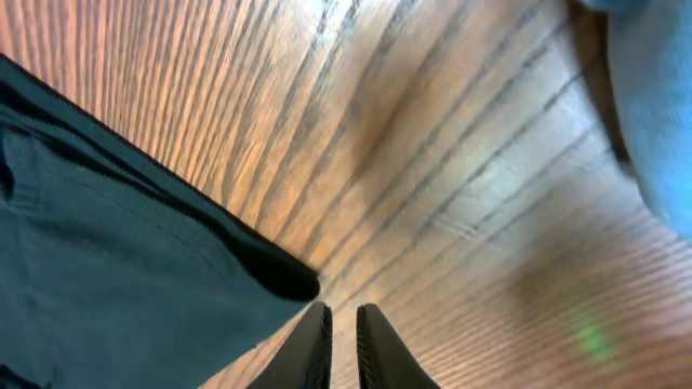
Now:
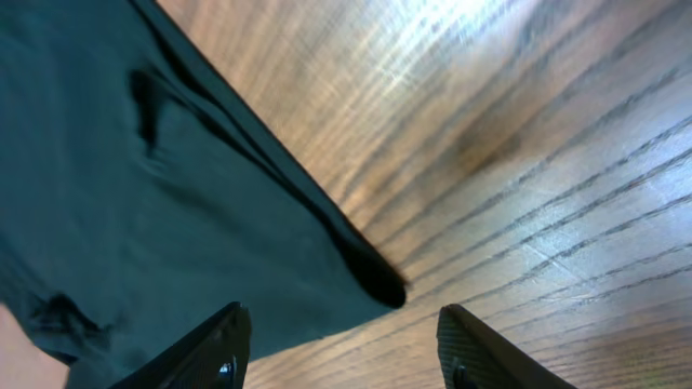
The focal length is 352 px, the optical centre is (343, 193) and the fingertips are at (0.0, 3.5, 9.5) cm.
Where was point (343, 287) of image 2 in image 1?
[249, 292]
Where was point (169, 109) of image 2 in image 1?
[9, 140]
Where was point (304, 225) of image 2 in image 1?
[196, 236]
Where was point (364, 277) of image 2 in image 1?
[266, 277]
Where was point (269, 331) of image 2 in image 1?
[206, 351]
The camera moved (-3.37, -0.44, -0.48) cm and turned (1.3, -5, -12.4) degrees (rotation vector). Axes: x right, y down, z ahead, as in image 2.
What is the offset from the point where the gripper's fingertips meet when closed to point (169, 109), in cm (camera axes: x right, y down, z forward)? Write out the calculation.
Same point in image 1: (9, 140)
Lens distortion: small
Corrected for the turn = (9, 140) rotated by (-1.3, 5, 12.4) degrees = (81, 90)
Shift in x = 81 - 169 = -88 px
Pixels from centre = 81 - 343 = -262 px
Depth = (focal length * move right - pixels from centre * move ahead) / shift = (352 * (-3.37) - (-262) * (-0.48)) / (-88) = (-1186.24 - 125.76) / (-88) = -1312 / (-88) = 14.9 cm
Right of the camera = (x - centre x) * depth / focal length = (169 - 343) * 14.9 / 352 = -7.4 cm
Down from the camera = (y - centre y) * depth / focal length = (109 - 193) * 14.9 / 352 = -3.6 cm
Offset = (right, down, depth) - fingertips = (-7.4, -3.6, 14.9) - (0.0, 3.5, 9.5) = (-7.4, -7.1, 5.4) cm
Between the fingers? no
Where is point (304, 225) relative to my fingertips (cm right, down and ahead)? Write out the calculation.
Same point in image 1: (196, 236)
Lens distortion: small
Corrected for the turn = (196, 236) rotated by (-1.3, 5, 12.4) degrees = (224, 214)
Shift in x = 224 - 304 = -80 px
Pixels from centre = 224 - 343 = -119 px
Depth = (focal length * move right - pixels from centre * move ahead) / shift = (352 * (-3.37) - (-119) * (-0.48)) / (-80) = (-1186.24 - 57.12) / (-80) = -1243.36 / (-80) = 15.5 cm
Right of the camera = (x - centre x) * depth / focal length = (304 - 343) * 15.5 / 352 = -1.7 cm
Down from the camera = (y - centre y) * depth / focal length = (225 - 193) * 15.5 / 352 = 1.4 cm
Offset = (right, down, depth) - fingertips = (-1.7, 1.4, 15.5) - (0.0, 3.5, 9.5) = (-1.7, -2.1, 6.0) cm
Between the fingers? no
